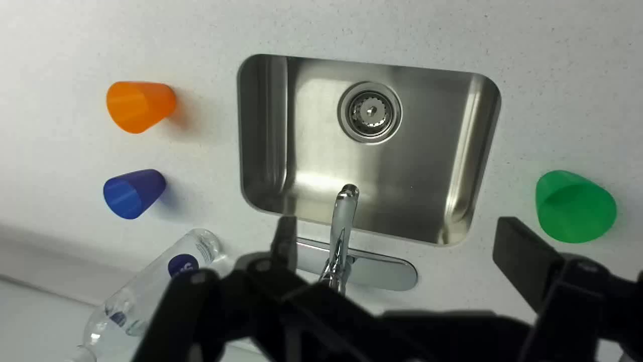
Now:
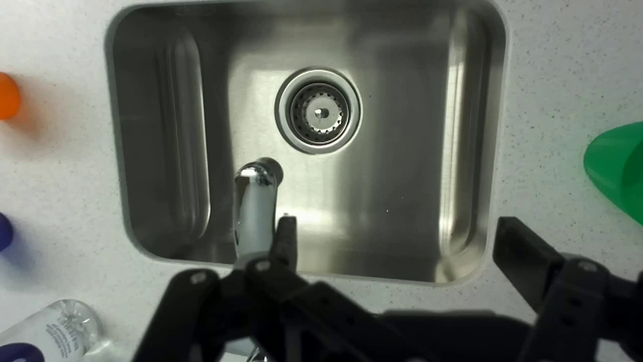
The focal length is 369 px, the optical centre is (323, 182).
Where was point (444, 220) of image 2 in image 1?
[451, 198]
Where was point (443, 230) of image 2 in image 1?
[449, 205]
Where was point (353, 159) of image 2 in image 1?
[390, 149]
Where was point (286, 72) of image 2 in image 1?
[348, 83]
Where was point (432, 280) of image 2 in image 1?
[435, 242]
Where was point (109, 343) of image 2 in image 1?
[225, 256]
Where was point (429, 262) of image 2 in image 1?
[435, 226]
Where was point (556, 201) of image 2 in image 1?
[516, 207]
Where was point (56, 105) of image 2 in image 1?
[201, 110]
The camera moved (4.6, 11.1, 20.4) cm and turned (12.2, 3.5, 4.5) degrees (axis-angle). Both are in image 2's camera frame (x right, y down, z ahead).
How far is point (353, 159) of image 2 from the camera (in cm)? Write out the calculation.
Same point in image 1: (390, 149)
Lens distortion: small
Without the rotation = (390, 149) rotated by (-12.2, -3.5, -4.5) degrees = (367, 224)
Shift in y = 224 − 159 = 65 px
Pixels from centre = 224 − 182 = 42 px
Depth = (focal length × move down − pixels from centre × move ahead) ÷ shift = (369 × 11.1 − 42 × 20.4) ÷ 65 = (4095.9 − 856.8) ÷ 65 = 3239.1 ÷ 65 = 49.8 cm
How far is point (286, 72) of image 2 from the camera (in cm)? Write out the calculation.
Same point in image 1: (348, 83)
Lens distortion: small
Without the rotation = (348, 83) rotated by (-12.2, -3.5, -4.5) degrees = (320, 163)
Shift in y = 163 − 72 = 91 px
Pixels from centre = 163 − 182 = -19 px
Depth = (focal length × move down − pixels from centre × move ahead) ÷ shift = (369 × 11.1 − (-19) × 20.4) ÷ 91 = (4095.9 − (-387.6)) ÷ 91 = 4483.5 ÷ 91 = 49.3 cm
